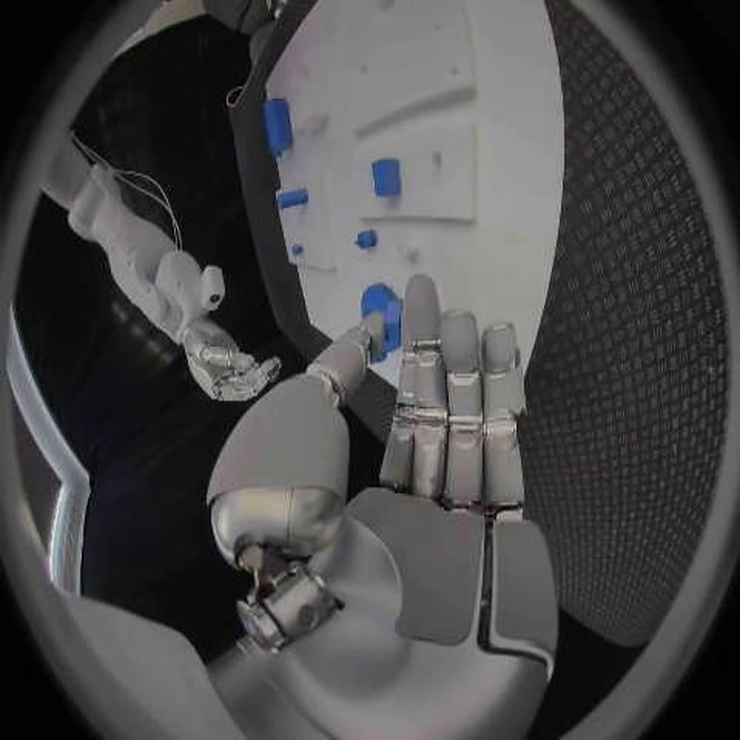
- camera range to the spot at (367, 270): 21.8 cm.
